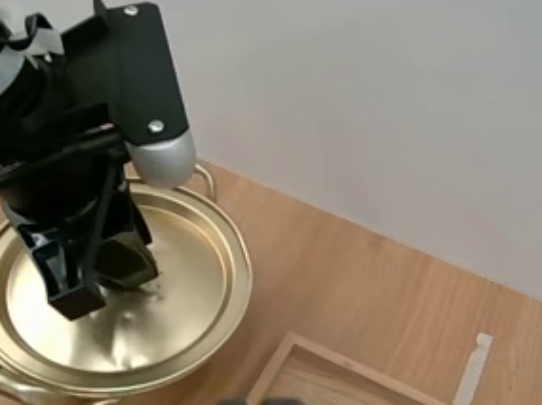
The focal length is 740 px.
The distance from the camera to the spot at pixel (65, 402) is 0.41 meters.
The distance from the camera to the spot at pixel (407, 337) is 0.55 meters.
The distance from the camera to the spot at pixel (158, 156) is 0.35 meters.
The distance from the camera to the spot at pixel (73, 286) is 0.38 meters.
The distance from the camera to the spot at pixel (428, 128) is 0.54 meters.
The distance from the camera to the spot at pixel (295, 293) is 0.57 meters.
